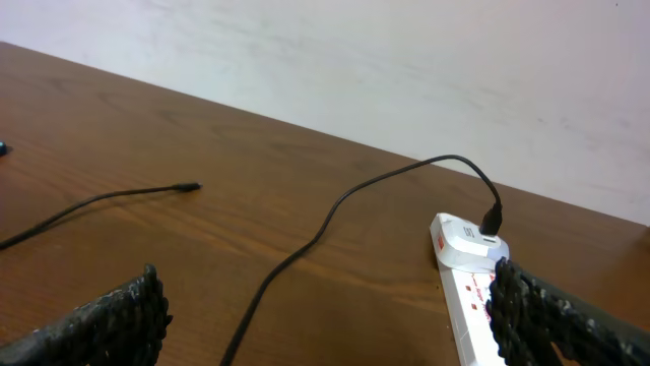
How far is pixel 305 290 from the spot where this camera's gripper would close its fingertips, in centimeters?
21.7

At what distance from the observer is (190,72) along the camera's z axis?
601mm

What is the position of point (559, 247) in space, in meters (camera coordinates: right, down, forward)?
(0.334, 0.093, 0.460)

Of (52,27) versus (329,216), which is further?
(52,27)

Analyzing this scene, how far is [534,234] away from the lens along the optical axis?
0.473m

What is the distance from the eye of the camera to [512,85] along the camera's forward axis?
538 millimetres

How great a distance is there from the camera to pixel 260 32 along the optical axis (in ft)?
1.797

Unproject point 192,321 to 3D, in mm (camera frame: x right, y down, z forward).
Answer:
(-100, 108, 252)

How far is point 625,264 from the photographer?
1.505ft

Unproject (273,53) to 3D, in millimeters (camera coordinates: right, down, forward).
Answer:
(-83, -219, 562)

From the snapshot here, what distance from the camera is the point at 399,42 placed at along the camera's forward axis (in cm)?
53.1

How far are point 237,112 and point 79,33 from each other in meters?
0.320

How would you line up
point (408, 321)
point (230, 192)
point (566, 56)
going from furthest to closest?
point (566, 56), point (230, 192), point (408, 321)

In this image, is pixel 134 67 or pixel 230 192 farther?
pixel 134 67

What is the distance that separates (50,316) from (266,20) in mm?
483

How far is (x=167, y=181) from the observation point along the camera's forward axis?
15.43 inches

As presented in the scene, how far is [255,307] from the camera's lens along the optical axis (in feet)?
0.901

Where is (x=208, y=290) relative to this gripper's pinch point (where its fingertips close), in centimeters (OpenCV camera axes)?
(-9.6, 5.7, 18.4)

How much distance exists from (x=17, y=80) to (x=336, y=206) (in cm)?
55.2

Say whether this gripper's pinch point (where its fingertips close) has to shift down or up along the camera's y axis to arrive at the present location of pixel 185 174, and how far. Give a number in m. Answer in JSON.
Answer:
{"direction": "up", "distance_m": 0.044}

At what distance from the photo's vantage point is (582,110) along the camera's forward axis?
538 mm

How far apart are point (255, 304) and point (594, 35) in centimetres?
60.1

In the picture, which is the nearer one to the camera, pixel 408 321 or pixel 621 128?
pixel 408 321

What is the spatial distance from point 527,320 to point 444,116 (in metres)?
0.550

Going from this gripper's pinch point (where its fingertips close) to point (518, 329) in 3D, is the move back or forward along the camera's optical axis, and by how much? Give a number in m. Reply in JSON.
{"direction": "back", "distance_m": 0.017}

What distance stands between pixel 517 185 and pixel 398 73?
312 millimetres

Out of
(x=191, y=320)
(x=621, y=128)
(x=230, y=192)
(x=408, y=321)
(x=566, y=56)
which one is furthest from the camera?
(x=621, y=128)
